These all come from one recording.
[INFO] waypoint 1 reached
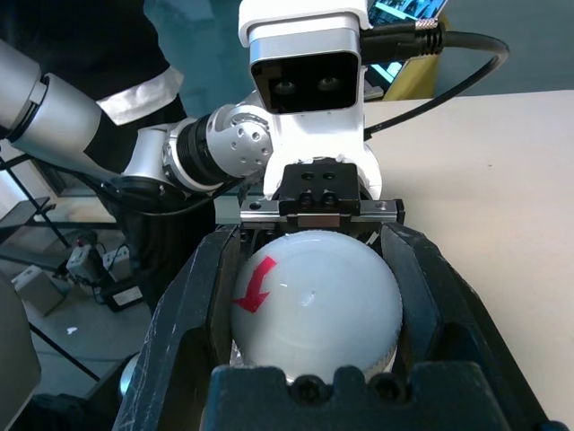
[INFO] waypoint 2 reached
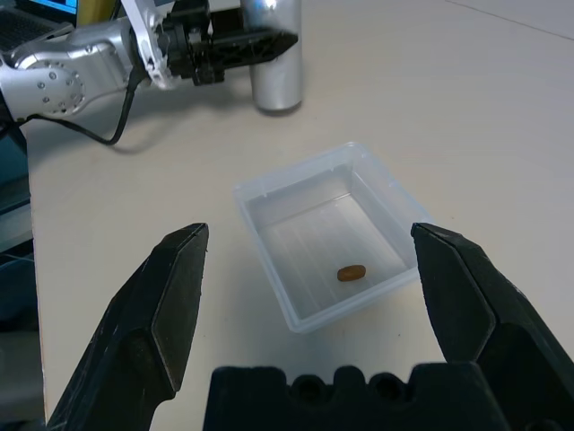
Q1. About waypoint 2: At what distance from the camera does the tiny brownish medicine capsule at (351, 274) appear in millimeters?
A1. 246 millimetres.

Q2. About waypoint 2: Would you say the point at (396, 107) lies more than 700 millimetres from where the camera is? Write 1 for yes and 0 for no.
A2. 0

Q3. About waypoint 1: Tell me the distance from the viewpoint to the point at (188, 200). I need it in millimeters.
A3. 364 millimetres.

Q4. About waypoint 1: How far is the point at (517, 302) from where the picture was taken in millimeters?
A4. 290 millimetres.

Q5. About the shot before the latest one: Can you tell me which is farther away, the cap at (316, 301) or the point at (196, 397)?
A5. The cap at (316, 301).

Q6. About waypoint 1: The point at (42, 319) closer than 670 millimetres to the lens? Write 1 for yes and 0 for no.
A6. 0

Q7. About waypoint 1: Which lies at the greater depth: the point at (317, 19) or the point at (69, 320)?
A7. The point at (69, 320).

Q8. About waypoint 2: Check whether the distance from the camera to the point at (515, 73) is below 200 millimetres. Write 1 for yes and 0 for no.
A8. 0

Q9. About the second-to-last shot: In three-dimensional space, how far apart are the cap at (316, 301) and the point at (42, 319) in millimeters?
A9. 1688 millimetres.

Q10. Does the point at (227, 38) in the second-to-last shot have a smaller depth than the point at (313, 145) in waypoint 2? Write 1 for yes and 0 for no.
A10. 0

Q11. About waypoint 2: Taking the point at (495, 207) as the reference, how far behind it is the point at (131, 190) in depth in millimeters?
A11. 72 millimetres.

